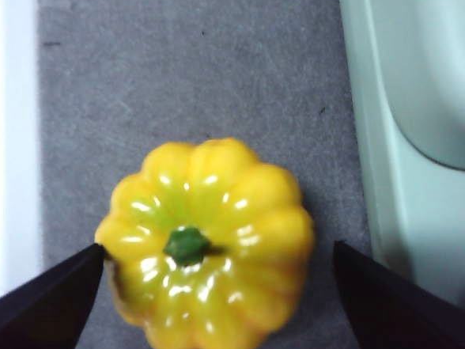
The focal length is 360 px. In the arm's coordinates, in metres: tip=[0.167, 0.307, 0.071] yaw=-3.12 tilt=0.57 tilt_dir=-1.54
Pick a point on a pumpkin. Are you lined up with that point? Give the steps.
Pumpkin: at (206, 245)
Going straight down, the gripper lands at: (221, 254)
Error right in the image ~ -0.004 m
Error up in the image ~ 0.003 m
Image right, in the arm's axes = (cos(yaw), sin(yaw)) = (cos(-3.12), sin(-3.12)) = (-1.000, -0.022)
Image up, in the arm's axes = (-sin(yaw), cos(yaw)) = (0.022, -1.000)
Move = error right * image right + error up * image up = -0.004 * (-1.000, -0.022) + 0.003 * (0.022, -1.000) = (0.004, -0.003) m
New position = tip + move = (0.167, 0.307) + (0.004, -0.003) = (0.171, 0.304) m
Distance to move = sqrt(0.004**2 + (-0.003)**2) = 0.005 m
Lined up (within 0.02 m)? 0.005 < 0.02, so yes
